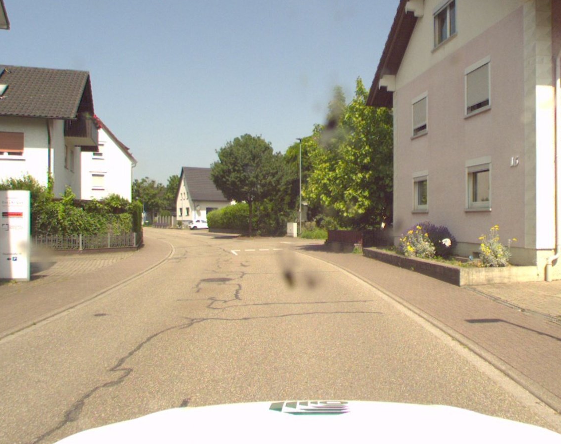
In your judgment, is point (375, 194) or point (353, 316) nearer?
point (353, 316)

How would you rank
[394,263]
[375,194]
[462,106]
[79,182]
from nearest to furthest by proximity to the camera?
[462,106] < [394,263] < [375,194] < [79,182]

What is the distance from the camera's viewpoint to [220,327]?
7164 millimetres

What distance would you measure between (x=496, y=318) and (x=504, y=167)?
6.06m

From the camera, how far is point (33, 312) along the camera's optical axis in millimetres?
8495

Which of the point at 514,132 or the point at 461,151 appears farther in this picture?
the point at 461,151

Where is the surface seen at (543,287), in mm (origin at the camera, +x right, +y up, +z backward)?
(5549, -1360, -9892)

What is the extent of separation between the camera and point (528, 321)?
267 inches

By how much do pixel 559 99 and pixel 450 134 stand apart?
4010mm

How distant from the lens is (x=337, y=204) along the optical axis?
67.4ft

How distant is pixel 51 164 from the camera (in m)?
24.9

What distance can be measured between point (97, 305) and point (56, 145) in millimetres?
19059

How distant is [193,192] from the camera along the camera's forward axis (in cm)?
7514

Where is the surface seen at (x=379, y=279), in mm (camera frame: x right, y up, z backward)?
(2495, -1412, -11966)

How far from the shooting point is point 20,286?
12.0 meters

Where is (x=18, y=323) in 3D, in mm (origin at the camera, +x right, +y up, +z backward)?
(-4040, -1545, -7709)

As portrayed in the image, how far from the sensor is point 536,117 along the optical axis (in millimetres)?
10636

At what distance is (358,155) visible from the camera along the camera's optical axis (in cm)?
1956

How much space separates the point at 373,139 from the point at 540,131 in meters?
10.5

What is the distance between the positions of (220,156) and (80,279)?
25953 mm

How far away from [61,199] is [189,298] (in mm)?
15768

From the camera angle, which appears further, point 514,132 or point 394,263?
point 394,263

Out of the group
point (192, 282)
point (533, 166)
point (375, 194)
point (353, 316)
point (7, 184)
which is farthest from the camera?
point (7, 184)
